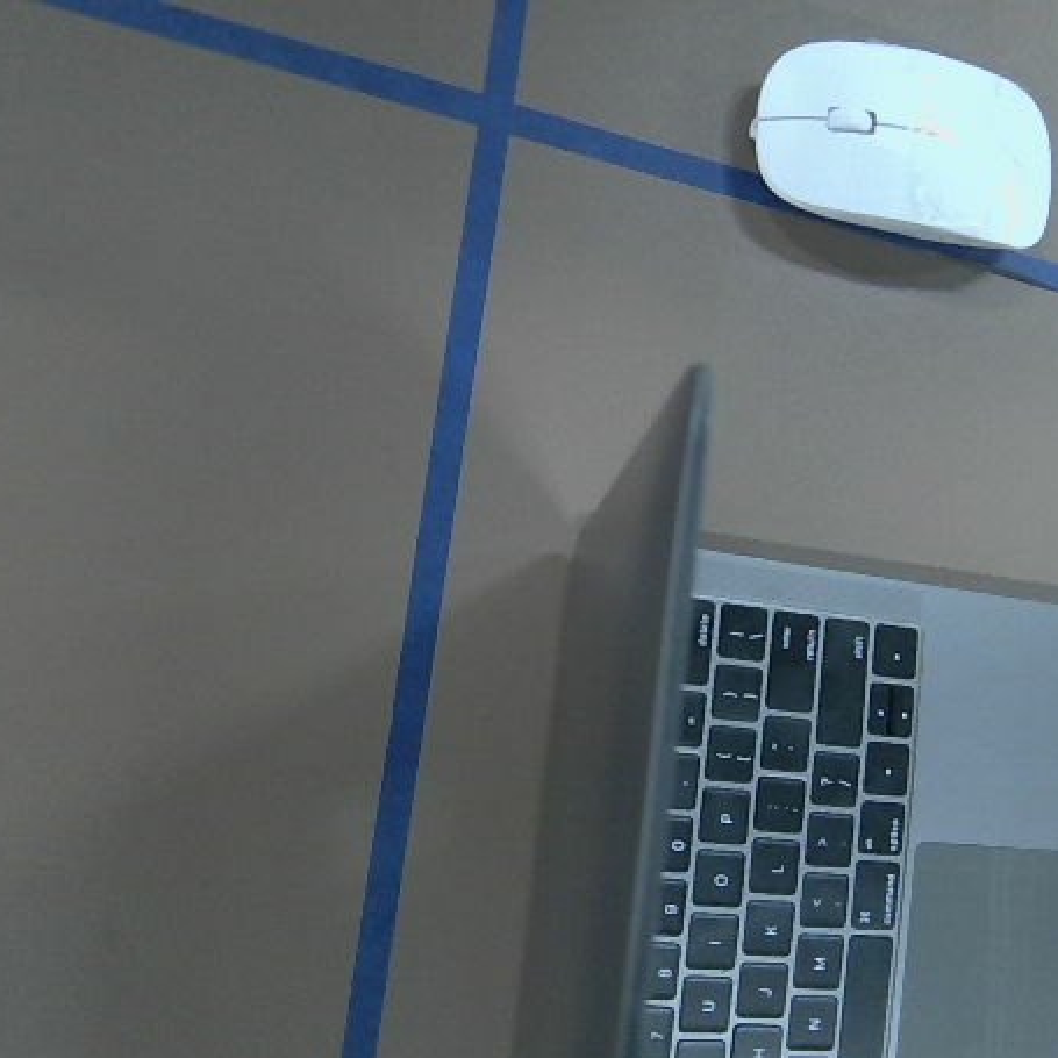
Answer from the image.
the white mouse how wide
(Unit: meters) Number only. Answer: 0.059
